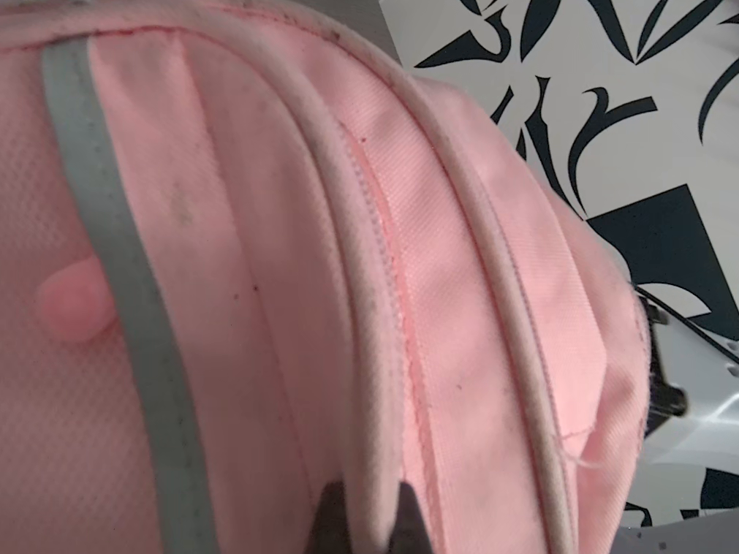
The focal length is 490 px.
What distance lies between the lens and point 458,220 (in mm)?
121

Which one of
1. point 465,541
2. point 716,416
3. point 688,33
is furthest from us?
point 688,33

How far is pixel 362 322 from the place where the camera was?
0.096m

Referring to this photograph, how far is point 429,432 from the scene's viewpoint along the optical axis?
11.6 centimetres

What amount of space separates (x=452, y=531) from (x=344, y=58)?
10.8 cm

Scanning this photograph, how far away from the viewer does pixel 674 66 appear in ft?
2.061

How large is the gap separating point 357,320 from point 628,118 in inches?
27.97

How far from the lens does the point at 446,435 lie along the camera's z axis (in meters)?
0.117

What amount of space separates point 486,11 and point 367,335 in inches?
30.56

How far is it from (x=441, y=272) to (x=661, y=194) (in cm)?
67.9

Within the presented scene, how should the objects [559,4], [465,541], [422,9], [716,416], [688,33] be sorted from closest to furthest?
[465,541] < [716,416] < [688,33] < [559,4] < [422,9]

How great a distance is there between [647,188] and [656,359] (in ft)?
1.691

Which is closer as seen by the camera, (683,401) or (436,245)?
(436,245)

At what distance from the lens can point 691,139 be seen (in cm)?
63.8

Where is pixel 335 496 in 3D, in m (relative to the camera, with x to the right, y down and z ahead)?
(-0.006, 0.036, 0.089)

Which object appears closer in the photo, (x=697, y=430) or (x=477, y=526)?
(x=477, y=526)

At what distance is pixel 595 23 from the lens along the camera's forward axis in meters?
0.664

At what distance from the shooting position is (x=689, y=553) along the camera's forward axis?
0.420 m

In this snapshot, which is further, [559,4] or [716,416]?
[559,4]

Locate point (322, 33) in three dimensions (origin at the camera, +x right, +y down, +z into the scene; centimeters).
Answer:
(-1.2, -5.8, 12.0)

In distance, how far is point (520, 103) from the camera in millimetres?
742

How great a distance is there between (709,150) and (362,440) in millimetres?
720

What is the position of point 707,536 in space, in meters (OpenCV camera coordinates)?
(0.268, 0.191, 0.411)
